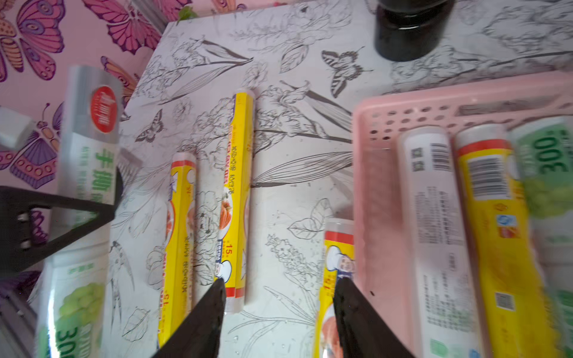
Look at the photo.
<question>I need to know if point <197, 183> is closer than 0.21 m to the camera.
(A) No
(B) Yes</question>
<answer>(A)</answer>
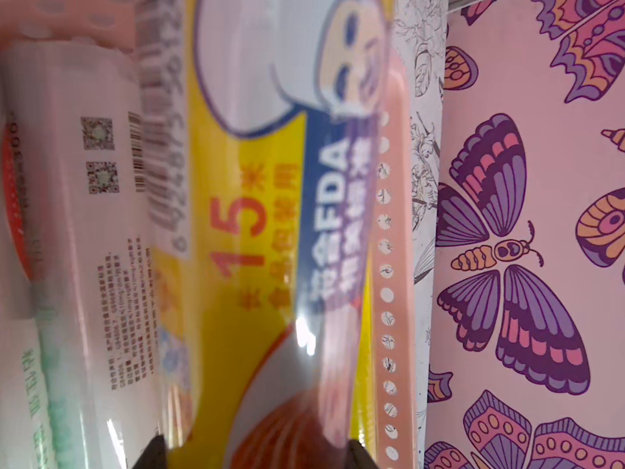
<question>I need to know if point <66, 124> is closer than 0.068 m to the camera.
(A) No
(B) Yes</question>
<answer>(A)</answer>
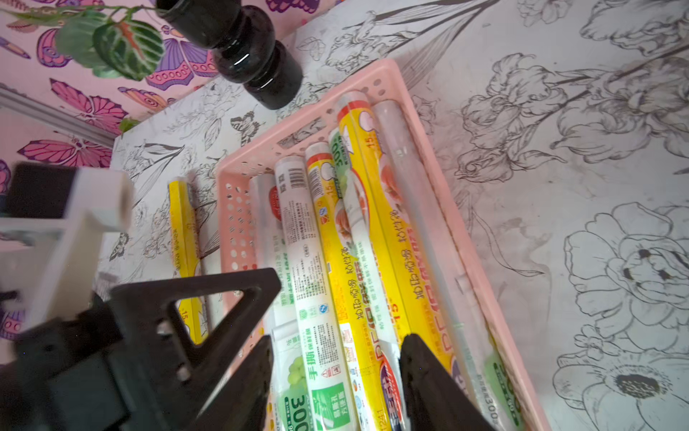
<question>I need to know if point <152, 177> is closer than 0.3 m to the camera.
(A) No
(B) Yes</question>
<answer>(A)</answer>
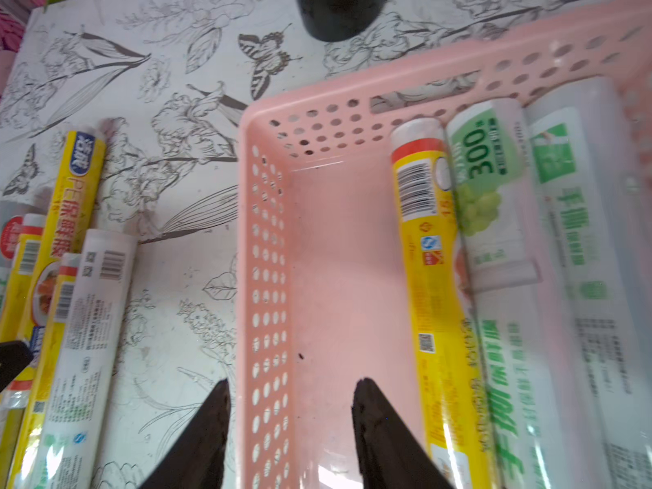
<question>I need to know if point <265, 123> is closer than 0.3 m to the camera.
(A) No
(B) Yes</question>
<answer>(B)</answer>
